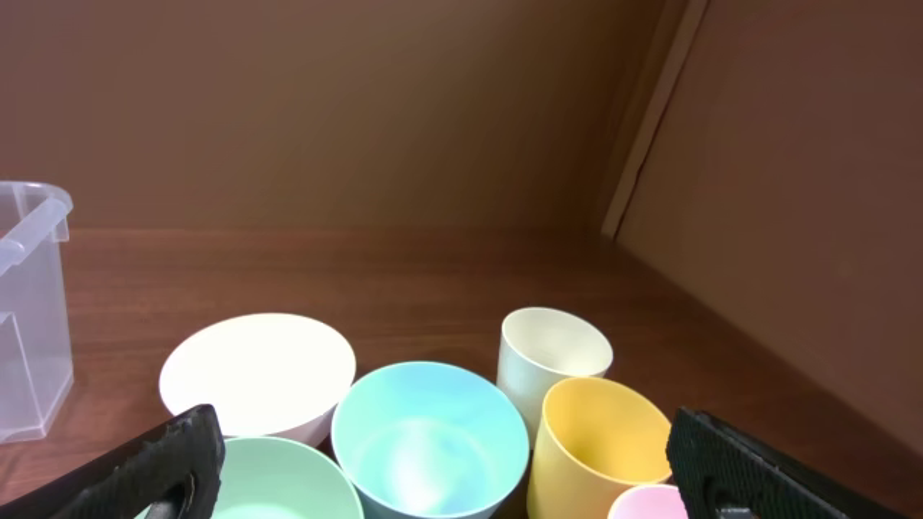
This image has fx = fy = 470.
Prompt: what sideways move puts the gripper in line with the light blue bowl at x=430, y=438?
1: left: 2.0 centimeters
2: right: 2.0 centimeters
Response: 1

Prompt: Check whether the container at x=36, y=365 sits less than 20 centimeters away from the jaw tips.
1: Yes
2: No
Response: 2

Prompt: How far must you still advance to be level with the light blue bowl at x=430, y=438?
1: 33.4 centimeters
2: 17.7 centimeters
3: 62.8 centimeters
4: 9.4 centimeters
Response: 2

Prompt: Which way in the onboard image, up or down, gets the tool pointing at the light blue bowl at x=430, y=438?
1: up
2: down
Response: 2

